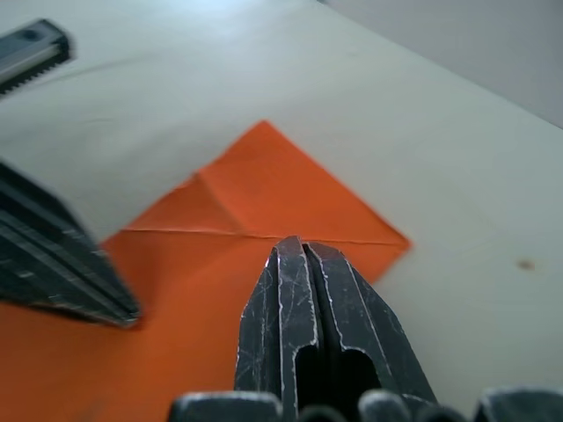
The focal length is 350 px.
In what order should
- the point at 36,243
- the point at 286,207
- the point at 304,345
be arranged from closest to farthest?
the point at 304,345
the point at 36,243
the point at 286,207

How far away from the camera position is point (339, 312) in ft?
0.205

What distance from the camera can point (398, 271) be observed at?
11.7cm

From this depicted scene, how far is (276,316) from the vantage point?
6.5 centimetres

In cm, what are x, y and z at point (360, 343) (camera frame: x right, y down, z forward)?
(1.3, 2.3, 5.8)

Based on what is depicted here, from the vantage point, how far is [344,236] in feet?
0.369

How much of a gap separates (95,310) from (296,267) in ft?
0.198

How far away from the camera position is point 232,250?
0.112 m

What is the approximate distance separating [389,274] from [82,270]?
9.2 centimetres

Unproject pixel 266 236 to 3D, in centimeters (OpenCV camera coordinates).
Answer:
(-0.5, 0.9, 11.7)

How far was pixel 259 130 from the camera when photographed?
160mm

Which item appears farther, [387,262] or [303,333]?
[387,262]

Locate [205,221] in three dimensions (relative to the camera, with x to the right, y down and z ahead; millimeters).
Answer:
(-27, 4, 122)

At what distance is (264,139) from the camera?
0.506 feet

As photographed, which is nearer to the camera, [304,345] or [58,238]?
[304,345]

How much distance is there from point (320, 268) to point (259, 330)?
1.9 centimetres

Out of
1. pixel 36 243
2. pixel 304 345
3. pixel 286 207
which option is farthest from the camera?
pixel 286 207

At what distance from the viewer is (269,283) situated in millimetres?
74

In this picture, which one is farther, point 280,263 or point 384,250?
point 384,250

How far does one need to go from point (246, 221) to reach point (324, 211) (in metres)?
0.027

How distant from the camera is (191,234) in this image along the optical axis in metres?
0.118

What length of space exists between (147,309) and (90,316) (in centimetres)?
1.6
